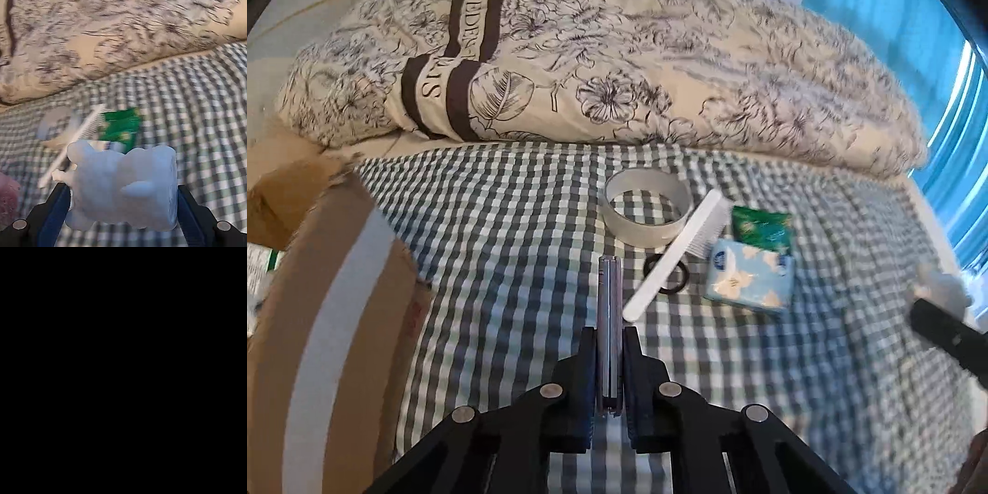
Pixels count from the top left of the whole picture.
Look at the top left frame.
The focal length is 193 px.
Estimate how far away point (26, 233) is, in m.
0.067
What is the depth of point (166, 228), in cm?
9.8
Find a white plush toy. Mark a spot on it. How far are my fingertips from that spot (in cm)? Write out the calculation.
Where the fingertips would meet: at (123, 189), depth ≈ 12.9 cm
White plush toy: at (122, 180), depth ≈ 10.1 cm
Ahead = object depth - fingertip depth = 10.1 - 12.9 = -2.8 cm
Right of the fingertips ≈ -0.1 cm
Down from the fingertips ≈ -1.4 cm
Straight-line distance = √(ahead² + right² + down²) = √((-2.8)² + (-0.1)² + (-1.4)²) = 3.1 cm
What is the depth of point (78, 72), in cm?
38.2
